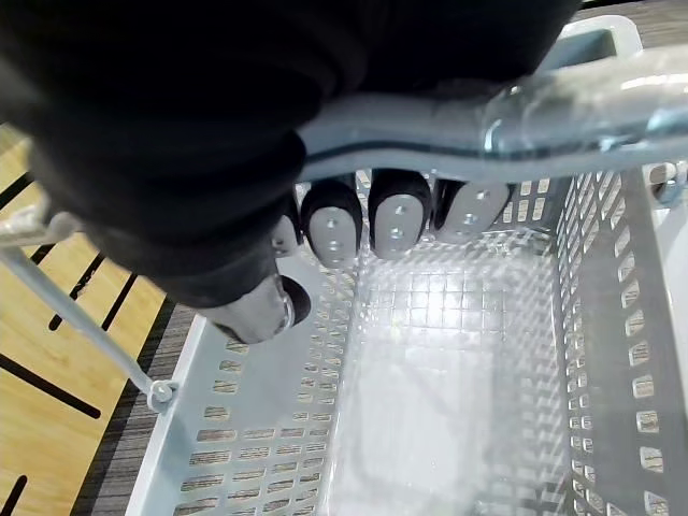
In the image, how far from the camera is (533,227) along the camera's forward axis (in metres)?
0.338

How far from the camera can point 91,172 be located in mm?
48

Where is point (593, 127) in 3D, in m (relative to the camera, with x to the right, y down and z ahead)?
(0.044, -0.024, 0.055)

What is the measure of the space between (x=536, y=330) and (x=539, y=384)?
4.9 centimetres

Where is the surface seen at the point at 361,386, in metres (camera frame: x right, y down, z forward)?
(0.027, 0.122, 0.342)

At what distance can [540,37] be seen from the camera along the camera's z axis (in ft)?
0.178

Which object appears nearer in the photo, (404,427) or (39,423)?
(404,427)

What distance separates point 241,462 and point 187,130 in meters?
0.236

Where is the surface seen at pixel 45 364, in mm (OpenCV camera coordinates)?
(-507, 164, 560)

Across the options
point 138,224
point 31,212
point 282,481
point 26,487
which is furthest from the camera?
point 26,487

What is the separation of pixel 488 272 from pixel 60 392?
737mm

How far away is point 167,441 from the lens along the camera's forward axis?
17.4 centimetres

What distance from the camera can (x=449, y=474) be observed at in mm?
287

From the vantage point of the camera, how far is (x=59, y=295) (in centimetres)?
17.6

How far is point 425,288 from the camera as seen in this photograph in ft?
1.193

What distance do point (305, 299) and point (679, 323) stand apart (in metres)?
0.135

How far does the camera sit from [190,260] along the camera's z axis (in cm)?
6.5

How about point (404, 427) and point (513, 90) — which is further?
point (404, 427)

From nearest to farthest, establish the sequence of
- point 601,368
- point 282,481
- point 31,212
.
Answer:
point 31,212 → point 601,368 → point 282,481

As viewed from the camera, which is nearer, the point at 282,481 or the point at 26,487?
the point at 282,481

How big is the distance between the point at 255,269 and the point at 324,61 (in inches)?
1.72

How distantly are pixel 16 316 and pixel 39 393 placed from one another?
13.6 cm

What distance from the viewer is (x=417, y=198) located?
80 millimetres
